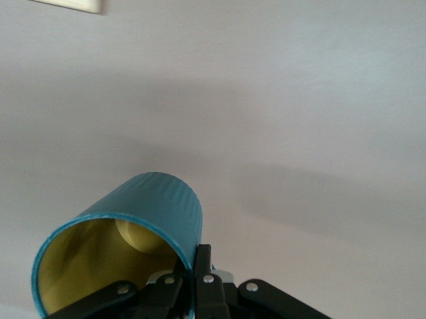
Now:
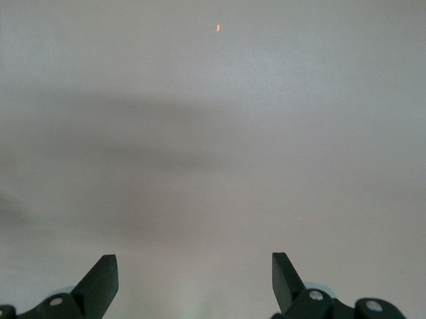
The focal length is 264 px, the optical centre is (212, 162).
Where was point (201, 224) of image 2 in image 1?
[377, 267]
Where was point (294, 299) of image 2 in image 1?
on the gripper
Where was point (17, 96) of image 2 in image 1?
[135, 52]
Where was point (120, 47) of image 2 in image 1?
out of view
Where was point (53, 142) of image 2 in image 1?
[178, 127]
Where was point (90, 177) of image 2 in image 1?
[225, 183]
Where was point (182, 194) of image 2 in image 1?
[359, 222]
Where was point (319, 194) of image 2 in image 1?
out of view
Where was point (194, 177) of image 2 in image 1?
[388, 198]
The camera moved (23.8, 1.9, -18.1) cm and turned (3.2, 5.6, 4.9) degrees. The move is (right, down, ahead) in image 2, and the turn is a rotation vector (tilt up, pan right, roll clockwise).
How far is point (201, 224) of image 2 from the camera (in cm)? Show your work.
In image 1: (377, 267)
Lens distortion: small
Corrected for the turn = (377, 267) rotated by (-3.2, -5.6, -4.9) degrees = (355, 265)
Disparity in x = 355 - 201 = 154 px
Pixels from centre = 355 - 212 = 143 px
Depth = (focal length * move right - pixels from centre * move ahead) / disparity = (264 * 23.8 - 143 * (-18.1)) / 154 = (6283.2 - (-2588.3)) / 154 = 8871.5 / 154 = 57.6 cm
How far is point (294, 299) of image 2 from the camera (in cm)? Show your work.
In image 1: it moves with the camera, so can't triangulate
Estimated depth ~ 11.1 cm
